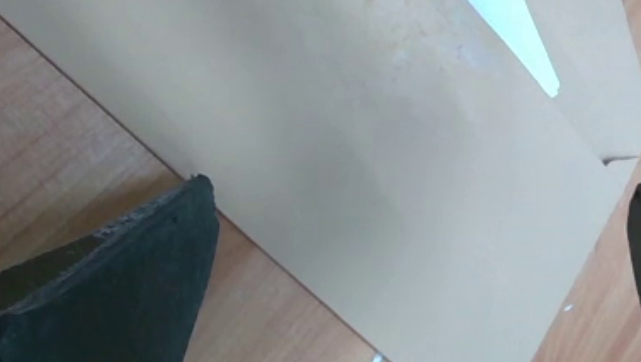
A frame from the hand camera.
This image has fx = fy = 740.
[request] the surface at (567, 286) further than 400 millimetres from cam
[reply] no
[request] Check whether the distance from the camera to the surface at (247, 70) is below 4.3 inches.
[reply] no
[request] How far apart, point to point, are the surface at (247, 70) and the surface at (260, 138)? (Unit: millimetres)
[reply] around 15 millimetres
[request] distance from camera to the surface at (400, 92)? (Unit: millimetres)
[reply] around 184 millimetres
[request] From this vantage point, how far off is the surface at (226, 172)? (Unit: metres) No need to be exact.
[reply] around 0.16 metres
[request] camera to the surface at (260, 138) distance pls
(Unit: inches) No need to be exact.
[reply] around 6 inches
